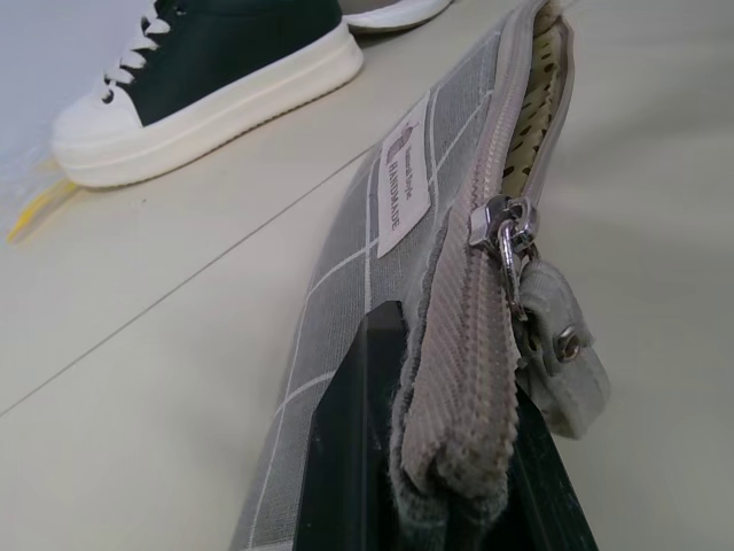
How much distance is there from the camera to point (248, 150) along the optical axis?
341 millimetres

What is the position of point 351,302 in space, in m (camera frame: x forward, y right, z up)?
(0.123, -0.004, -0.007)

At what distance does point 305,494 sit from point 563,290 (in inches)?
1.88

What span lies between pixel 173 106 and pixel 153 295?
170 mm

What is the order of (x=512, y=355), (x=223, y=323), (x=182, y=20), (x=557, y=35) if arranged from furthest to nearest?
(x=182, y=20)
(x=223, y=323)
(x=557, y=35)
(x=512, y=355)

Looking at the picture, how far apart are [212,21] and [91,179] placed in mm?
155

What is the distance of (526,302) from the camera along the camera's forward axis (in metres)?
0.068

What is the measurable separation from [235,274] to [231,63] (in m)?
0.194

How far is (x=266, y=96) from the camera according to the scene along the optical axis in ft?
1.160

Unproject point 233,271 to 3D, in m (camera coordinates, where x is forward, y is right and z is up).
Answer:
(0.233, -0.068, 0.003)

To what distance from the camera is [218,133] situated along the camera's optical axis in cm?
35.2

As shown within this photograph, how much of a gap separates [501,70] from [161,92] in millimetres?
304

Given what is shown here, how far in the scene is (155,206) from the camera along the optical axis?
322 millimetres

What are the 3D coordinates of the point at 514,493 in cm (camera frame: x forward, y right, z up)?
(5.8, 1.9, -2.8)

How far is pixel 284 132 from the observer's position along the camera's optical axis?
0.346 meters

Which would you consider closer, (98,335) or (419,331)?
(419,331)

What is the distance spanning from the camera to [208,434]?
0.161 m

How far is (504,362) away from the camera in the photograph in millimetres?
60

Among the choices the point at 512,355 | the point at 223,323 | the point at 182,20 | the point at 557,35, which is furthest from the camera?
the point at 182,20

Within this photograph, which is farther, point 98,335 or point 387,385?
point 98,335

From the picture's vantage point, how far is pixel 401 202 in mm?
125

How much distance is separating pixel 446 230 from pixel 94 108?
1.189 ft

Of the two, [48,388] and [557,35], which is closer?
[557,35]
